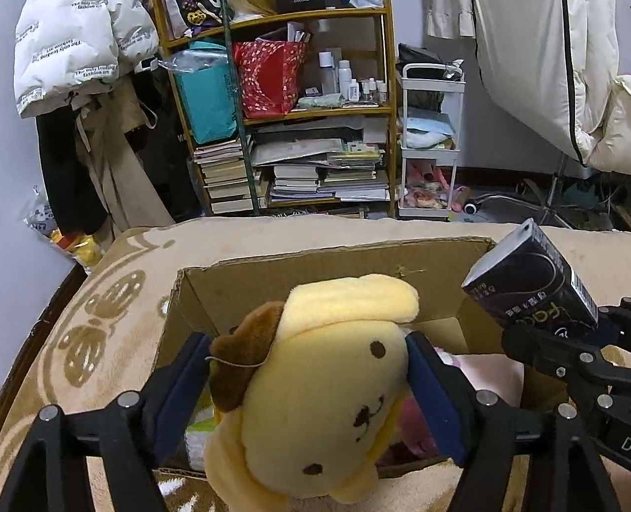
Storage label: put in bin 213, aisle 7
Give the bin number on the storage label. Bin 213
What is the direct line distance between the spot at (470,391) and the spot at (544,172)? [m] Around 1.622 metres.
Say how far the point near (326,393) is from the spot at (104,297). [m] About 0.426 metres.
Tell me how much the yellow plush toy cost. Can't tell from the photo.
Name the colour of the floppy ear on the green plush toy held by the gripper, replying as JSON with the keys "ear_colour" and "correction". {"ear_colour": "brown", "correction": "The plush toy is yellow, not green."}
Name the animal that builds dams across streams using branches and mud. The beaver
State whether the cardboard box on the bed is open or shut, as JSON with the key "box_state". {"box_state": "open"}
